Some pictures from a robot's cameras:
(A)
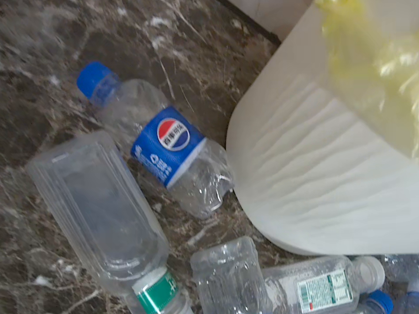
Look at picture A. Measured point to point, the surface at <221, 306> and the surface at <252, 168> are twelve centimetres apart.
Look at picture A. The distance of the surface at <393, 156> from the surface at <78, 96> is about twenty-seven centimetres.
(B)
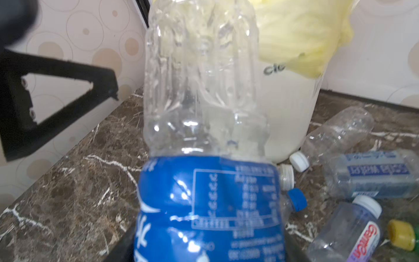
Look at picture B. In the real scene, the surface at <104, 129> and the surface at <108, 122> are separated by three centimetres, point to point.
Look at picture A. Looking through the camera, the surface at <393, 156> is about fifteen centimetres away.
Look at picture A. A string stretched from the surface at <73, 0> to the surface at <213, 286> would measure twenty-nine centimetres.
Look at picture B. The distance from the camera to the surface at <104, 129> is fifty-nine centimetres.
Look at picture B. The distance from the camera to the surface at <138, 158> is forty-nine centimetres.
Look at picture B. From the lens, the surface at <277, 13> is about eighteen centimetres away.
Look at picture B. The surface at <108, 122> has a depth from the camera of sixty-one centimetres.
